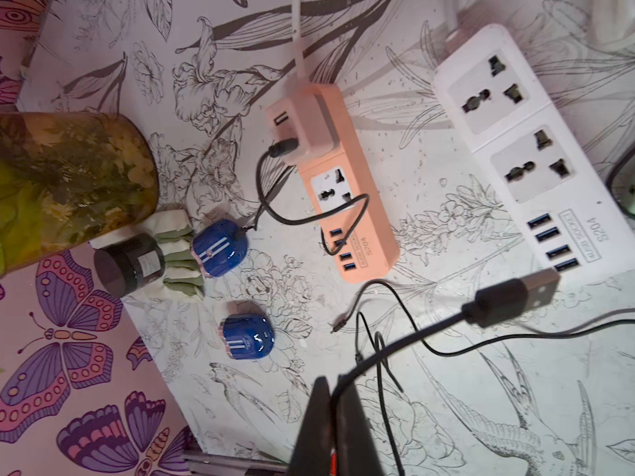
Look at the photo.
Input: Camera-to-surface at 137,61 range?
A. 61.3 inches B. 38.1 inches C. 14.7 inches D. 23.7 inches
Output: C
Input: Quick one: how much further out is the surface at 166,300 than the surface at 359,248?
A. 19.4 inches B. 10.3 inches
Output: B
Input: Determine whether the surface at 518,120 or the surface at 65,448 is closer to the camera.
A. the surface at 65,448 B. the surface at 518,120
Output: B
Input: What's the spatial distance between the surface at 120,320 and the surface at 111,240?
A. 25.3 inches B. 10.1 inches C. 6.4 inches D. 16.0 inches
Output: B
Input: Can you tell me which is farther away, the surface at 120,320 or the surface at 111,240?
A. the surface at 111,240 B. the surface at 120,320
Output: B
